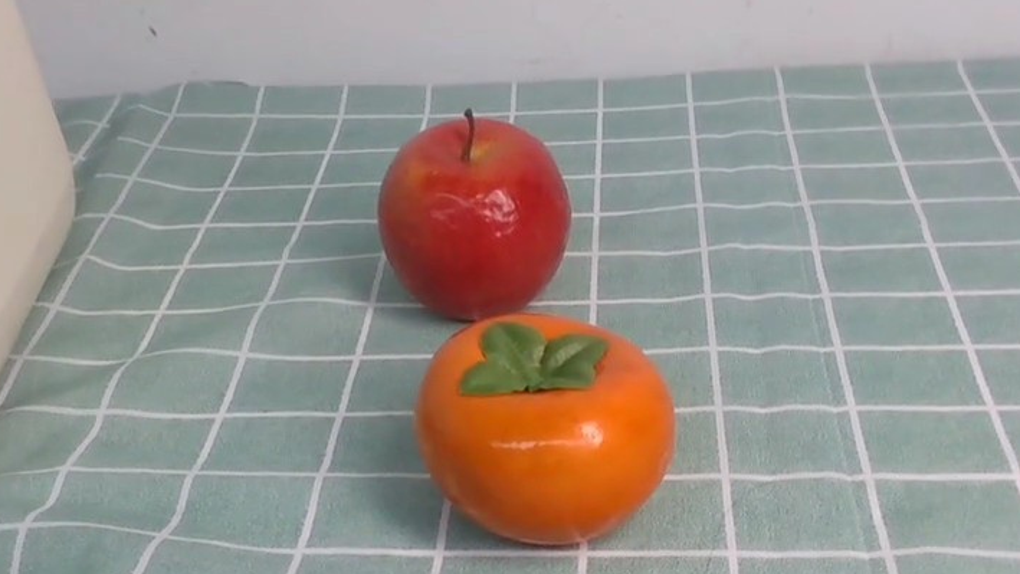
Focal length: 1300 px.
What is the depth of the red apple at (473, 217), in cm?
52.5
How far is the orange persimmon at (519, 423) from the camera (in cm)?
41.5
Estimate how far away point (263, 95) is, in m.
0.78
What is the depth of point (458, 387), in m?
0.41
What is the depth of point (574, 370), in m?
0.41
